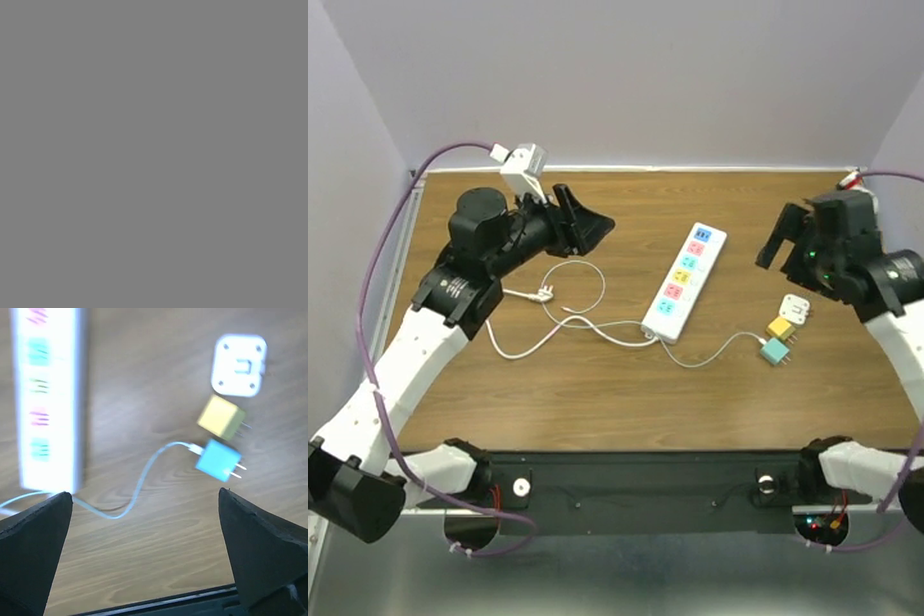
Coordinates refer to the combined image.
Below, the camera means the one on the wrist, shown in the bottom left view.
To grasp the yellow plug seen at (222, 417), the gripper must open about 0.049 m.
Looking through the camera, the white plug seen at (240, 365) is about 0.301 m away.
